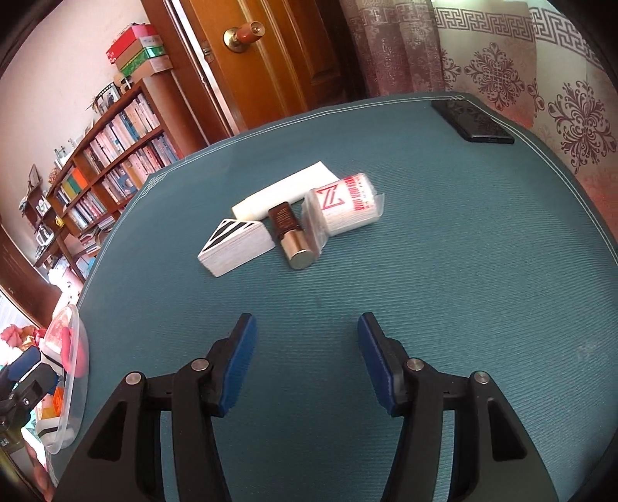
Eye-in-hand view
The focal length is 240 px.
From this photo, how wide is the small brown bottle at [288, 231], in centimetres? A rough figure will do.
Approximately 2 cm
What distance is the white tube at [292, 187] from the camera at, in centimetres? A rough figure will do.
Approximately 21 cm
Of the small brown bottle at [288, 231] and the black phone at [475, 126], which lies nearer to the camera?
The small brown bottle
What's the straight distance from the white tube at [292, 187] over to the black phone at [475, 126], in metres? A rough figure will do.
Approximately 0.26 m
